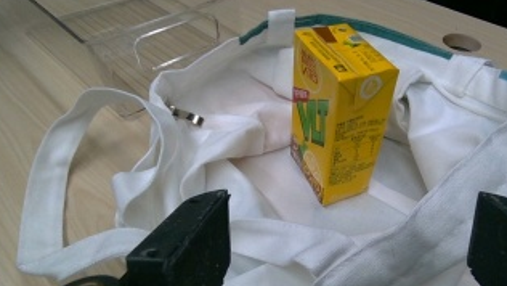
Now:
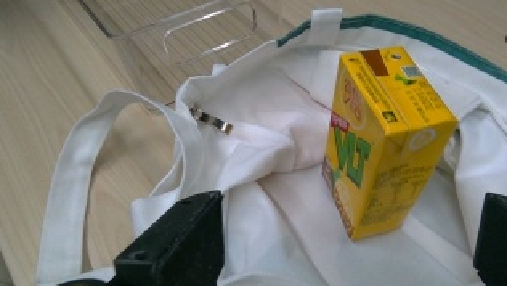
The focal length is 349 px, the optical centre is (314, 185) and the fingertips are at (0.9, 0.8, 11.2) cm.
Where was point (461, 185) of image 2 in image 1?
[414, 143]
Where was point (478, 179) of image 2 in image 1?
[429, 135]
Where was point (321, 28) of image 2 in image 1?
[278, 27]
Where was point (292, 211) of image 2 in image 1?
[267, 188]
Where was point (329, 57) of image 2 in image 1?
[287, 53]
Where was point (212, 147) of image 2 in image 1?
[186, 136]
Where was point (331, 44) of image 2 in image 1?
[288, 43]
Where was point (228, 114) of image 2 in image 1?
[199, 110]
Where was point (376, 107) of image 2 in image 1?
[328, 62]
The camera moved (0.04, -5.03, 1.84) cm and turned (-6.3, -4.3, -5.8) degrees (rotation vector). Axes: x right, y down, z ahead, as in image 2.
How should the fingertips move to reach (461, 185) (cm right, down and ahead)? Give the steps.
Same point in image 1: (414, 143)
Lens distortion: small
With the camera's turn undone = (414, 143) rotated by (6.3, 4.3, 5.8) degrees = (451, 114)
Shift in y = 114 - 185 = -71 px
Pixels from centre = 114 - 185 = -71 px
Depth = (focal length * move down - pixels from centre * move ahead) / shift = (349 * (-5.03) - (-71) * 1.84) / (-71) = (-1755.47 - (-130.64)) / (-71) = -1624.83 / (-71) = 22.9 cm
Right of the camera = (x - centre x) * depth / focal length = (461 - 314) * 22.9 / 349 = 9.6 cm
Down from the camera = (y - centre y) * depth / focal length = (185 - 185) * 22.9 / 349 = 0.0 cm
From the fingertips = (right, down, depth) - fingertips = (9.6, 0.0, 22.9) - (0.9, 0.8, 11.2) = (8.7, -0.8, 11.7) cm
Between the fingers? no
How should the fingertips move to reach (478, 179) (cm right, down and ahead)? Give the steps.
Same point in image 1: (429, 135)
Lens distortion: small
With the camera's turn undone = (429, 135) rotated by (6.3, 4.3, 5.8) degrees = (468, 107)
Shift in y = 107 - 179 = -72 px
Pixels from centre = 107 - 185 = -78 px
Depth = (focal length * move down - pixels from centre * move ahead) / shift = (349 * (-5.03) - (-78) * 1.84) / (-72) = (-1755.47 - (-143.52)) / (-72) = -1611.95 / (-72) = 22.4 cm
Right of the camera = (x - centre x) * depth / focal length = (478 - 314) * 22.4 / 349 = 10.5 cm
Down from the camera = (y - centre y) * depth / focal length = (179 - 185) * 22.4 / 349 = -0.4 cm
From the fingertips = (right, down, depth) - fingertips = (10.5, -0.4, 22.4) - (0.9, 0.8, 11.2) = (9.6, -1.2, 11.2) cm
Between the fingers? no
